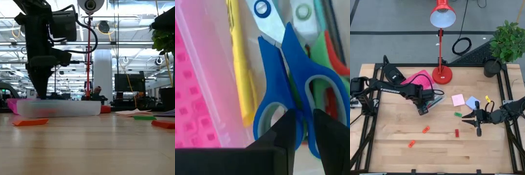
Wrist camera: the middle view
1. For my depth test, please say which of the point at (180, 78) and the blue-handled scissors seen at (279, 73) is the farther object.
the point at (180, 78)
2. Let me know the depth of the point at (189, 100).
roughly 16.1 centimetres
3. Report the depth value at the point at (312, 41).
roughly 11.2 centimetres
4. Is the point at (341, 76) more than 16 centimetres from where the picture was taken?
no
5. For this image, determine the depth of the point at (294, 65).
roughly 10.0 centimetres
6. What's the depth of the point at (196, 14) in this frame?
roughly 13.0 centimetres
